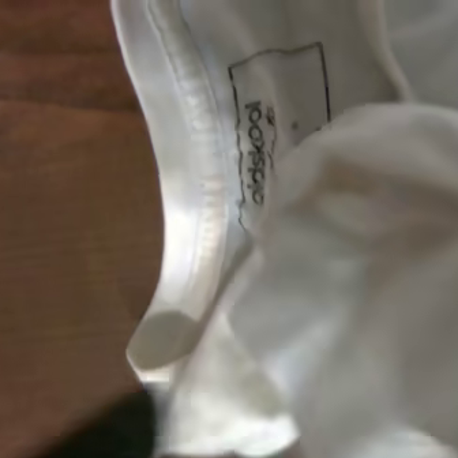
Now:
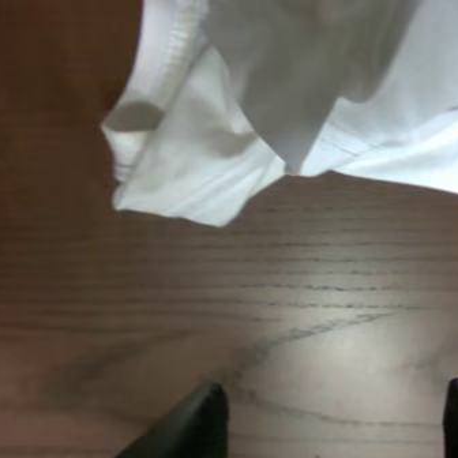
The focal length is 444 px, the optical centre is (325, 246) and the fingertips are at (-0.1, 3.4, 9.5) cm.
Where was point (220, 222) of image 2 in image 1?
[266, 451]
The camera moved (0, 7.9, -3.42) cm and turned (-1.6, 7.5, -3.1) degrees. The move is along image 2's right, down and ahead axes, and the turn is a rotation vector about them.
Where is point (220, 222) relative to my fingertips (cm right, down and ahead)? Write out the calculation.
Match in image 1: (266, 451)
Lens distortion: small
Corrected for the turn = (266, 451) rotated by (1.6, -7.5, 3.1) degrees = (196, 437)
Parallax in y = 437 - 222 = 215 px
Pixels from centre = 437 - 246 = 191 px
Depth = (focal length * move down - pixels from centre * move ahead) / parallax = (444 * 7.9 - 191 * (-3.42)) / 215 = (3507.6 - (-653.22)) / 215 = 4160.82 / 215 = 19.4 cm
Right of the camera = (x - centre x) * depth / focal length = (220 - 325) * 19.4 / 444 = -4.6 cm
Down from the camera = (y - centre y) * depth / focal length = (222 - 246) * 19.4 / 444 = -1.0 cm
Offset = (right, down, depth) - fingertips = (-4.6, -1.0, 19.4) - (-0.1, 3.4, 9.5) = (-4.5, -4.4, 9.9) cm
Is that point where the fingertips would close? no
